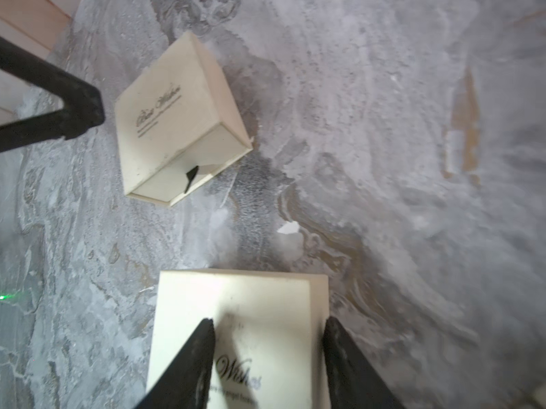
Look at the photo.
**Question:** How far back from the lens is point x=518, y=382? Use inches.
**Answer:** Approximately 3.3 inches

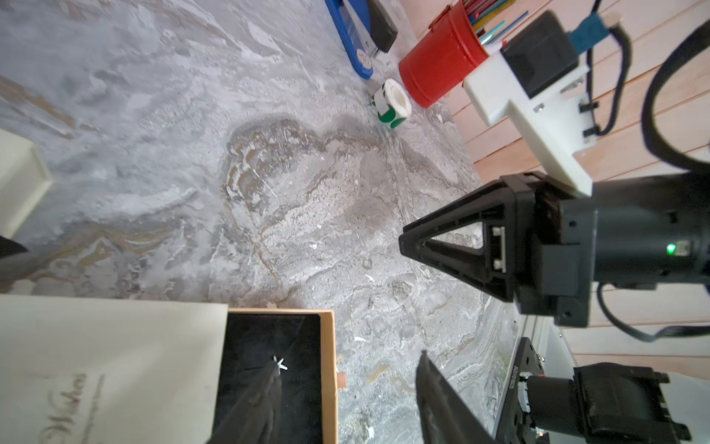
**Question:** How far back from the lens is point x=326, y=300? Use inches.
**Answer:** Approximately 8.1 inches

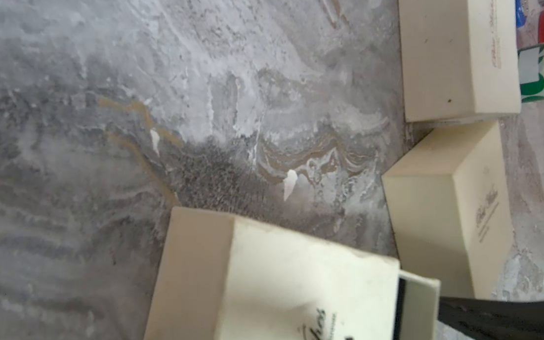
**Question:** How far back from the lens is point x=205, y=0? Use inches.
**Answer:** Approximately 4.5 inches

